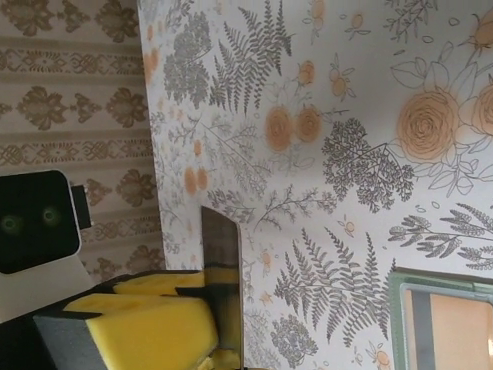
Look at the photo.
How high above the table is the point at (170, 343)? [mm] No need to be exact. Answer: 181
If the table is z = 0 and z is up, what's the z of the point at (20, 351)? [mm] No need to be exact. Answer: 224
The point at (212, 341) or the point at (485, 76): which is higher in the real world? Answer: point at (212, 341)
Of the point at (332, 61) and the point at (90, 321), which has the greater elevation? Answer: point at (90, 321)
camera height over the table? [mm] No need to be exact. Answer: 216
